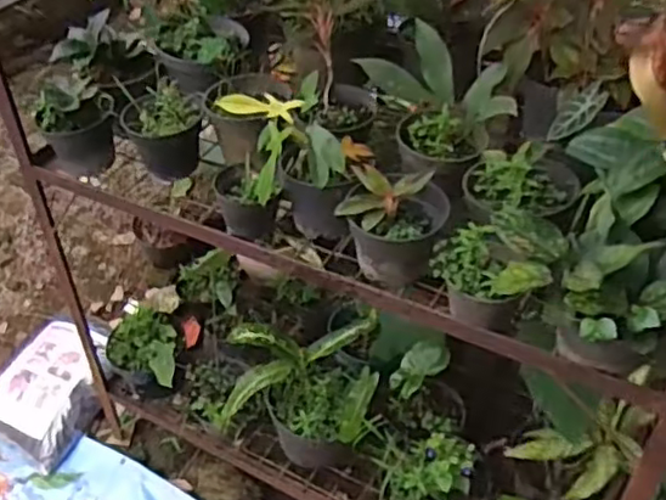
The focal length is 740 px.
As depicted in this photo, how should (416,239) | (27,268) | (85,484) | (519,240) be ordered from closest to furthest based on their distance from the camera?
(519,240) < (416,239) < (85,484) < (27,268)

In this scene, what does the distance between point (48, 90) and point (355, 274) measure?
0.56 metres

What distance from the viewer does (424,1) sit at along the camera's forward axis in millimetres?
1279

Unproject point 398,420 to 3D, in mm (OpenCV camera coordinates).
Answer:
(118, 317, 1398)

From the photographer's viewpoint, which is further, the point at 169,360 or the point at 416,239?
the point at 169,360

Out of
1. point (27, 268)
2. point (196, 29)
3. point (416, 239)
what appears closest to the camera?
point (416, 239)

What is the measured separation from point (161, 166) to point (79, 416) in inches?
34.36

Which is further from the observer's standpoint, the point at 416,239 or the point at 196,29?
the point at 196,29

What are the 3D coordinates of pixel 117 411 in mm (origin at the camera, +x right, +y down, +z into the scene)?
(-511, 383, 1705)

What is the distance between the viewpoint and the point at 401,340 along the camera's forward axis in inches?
57.79

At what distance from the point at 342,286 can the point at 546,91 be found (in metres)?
0.49

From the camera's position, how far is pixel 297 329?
5.665 ft

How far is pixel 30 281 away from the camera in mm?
2216

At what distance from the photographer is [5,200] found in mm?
2477

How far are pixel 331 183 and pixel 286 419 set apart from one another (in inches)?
23.63

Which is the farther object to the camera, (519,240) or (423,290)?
(423,290)

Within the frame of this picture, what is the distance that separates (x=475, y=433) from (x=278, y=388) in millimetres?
460

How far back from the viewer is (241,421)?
4.675 ft

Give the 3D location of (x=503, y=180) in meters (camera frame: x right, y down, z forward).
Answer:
(0.211, -0.087, 0.970)

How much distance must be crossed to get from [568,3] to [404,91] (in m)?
0.28

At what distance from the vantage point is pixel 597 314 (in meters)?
0.78

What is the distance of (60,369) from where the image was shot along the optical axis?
1.81m

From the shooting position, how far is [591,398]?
4.237ft
